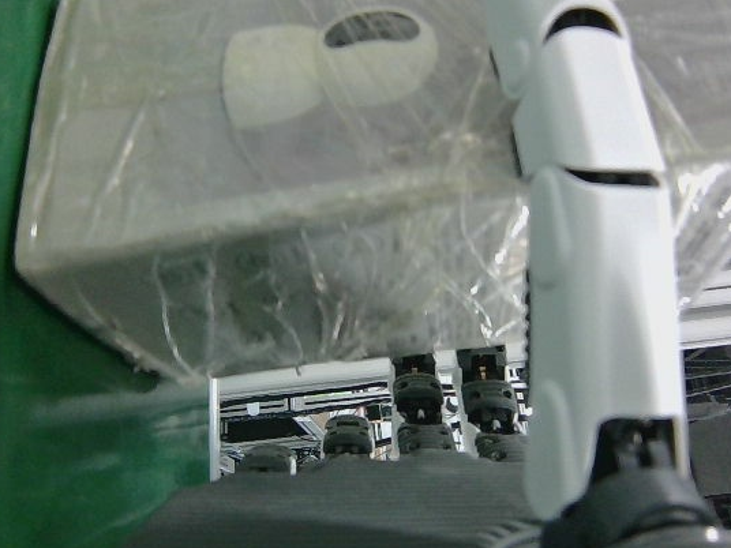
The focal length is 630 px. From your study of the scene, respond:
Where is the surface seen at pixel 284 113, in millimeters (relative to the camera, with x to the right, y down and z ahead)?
(-18, -35, 137)

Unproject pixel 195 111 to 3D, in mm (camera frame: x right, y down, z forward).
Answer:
(-39, -37, 144)

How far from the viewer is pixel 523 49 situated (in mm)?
94

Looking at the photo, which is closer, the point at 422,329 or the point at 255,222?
the point at 255,222

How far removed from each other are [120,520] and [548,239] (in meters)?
0.146

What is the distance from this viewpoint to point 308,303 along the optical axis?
0.511 ft

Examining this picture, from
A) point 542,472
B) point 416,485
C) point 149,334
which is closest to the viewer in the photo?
point 542,472

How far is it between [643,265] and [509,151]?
0.154 feet

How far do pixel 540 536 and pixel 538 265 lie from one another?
35 millimetres

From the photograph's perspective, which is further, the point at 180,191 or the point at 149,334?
the point at 149,334

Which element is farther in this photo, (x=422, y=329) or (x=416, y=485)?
(x=422, y=329)

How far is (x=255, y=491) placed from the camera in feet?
0.323

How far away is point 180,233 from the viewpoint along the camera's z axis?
130 millimetres

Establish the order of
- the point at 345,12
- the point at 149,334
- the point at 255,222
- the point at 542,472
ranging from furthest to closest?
the point at 149,334
the point at 345,12
the point at 255,222
the point at 542,472

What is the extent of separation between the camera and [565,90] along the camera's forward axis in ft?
0.284

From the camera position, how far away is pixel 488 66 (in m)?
0.129

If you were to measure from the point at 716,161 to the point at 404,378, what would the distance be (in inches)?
4.30

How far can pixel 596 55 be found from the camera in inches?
3.50

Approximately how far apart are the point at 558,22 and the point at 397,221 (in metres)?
0.048

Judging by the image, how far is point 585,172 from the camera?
8.3cm

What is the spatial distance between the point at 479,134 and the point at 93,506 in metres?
0.130

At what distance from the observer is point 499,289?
15.4 centimetres

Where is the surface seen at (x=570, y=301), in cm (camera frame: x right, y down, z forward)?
(2.5, 0.3, 7.8)
